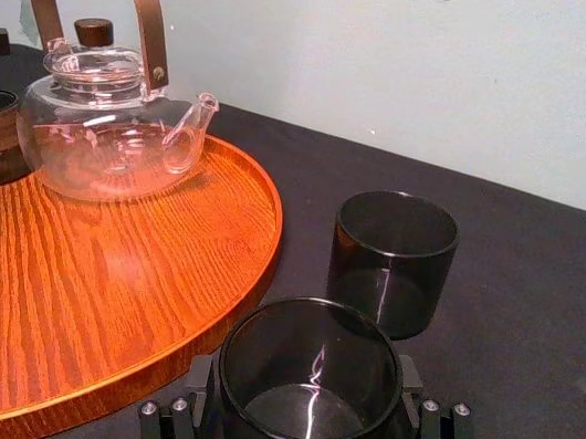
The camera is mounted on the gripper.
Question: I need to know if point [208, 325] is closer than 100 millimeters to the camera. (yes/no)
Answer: no

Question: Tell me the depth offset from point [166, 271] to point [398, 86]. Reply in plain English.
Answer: It's 158 millimeters deeper.

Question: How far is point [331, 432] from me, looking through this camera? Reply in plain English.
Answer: 179 millimeters or so.

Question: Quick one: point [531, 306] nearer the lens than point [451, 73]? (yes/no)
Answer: yes

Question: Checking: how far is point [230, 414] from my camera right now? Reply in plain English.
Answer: Around 152 millimeters.

